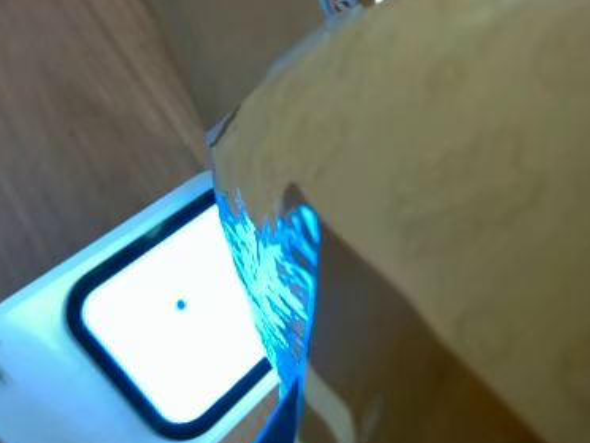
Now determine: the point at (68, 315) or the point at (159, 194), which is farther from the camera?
the point at (159, 194)
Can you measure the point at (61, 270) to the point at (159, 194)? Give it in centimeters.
about 11.0cm
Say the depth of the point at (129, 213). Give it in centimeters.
about 27.8cm
